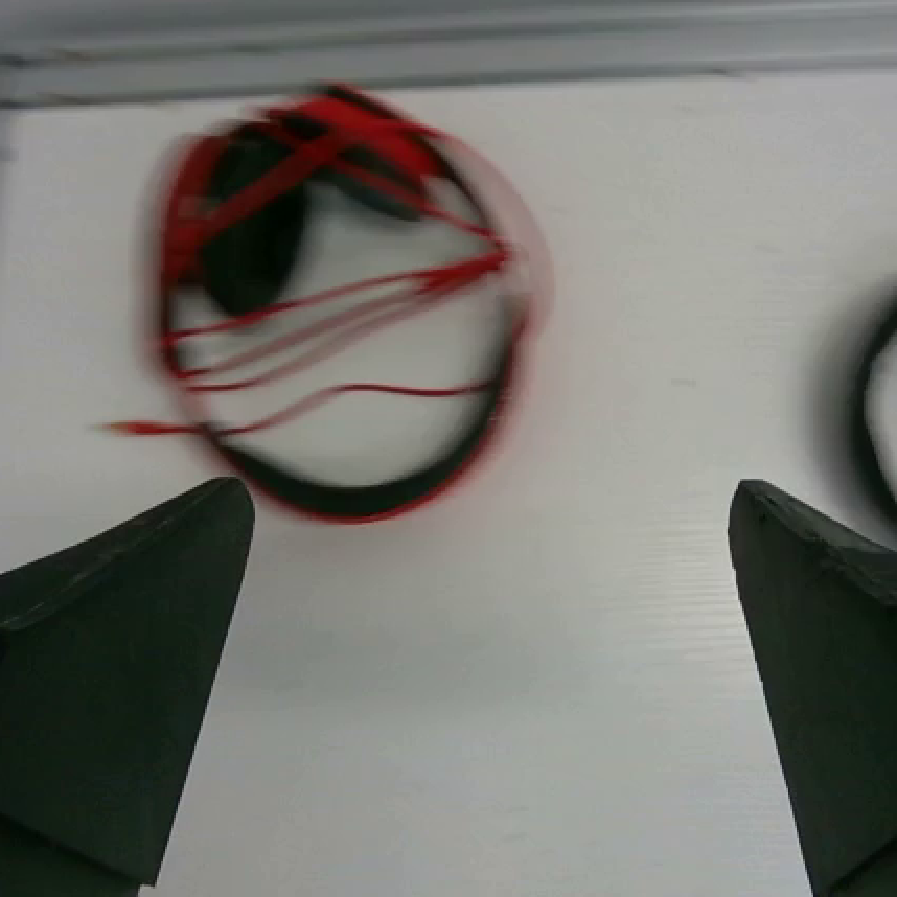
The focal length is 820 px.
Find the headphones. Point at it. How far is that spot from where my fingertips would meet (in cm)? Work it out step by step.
Where the fingertips would meet: pixel (485, 496), depth ~ 14.9 cm
Headphones: pixel (235, 216), depth ~ 34.3 cm
Ahead = object depth - fingertip depth = 34.3 - 14.9 = 19.4 cm
Right of the fingertips ~ -11.3 cm
Down from the fingertips ~ -9.6 cm
Total distance = sqrt(ahead**2 + right**2 + down**2) = sqrt(19.4**2 + (-11.3)**2 + (-9.6)**2) = 24.4 cm
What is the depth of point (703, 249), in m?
0.412
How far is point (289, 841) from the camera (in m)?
0.369
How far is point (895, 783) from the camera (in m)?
0.086
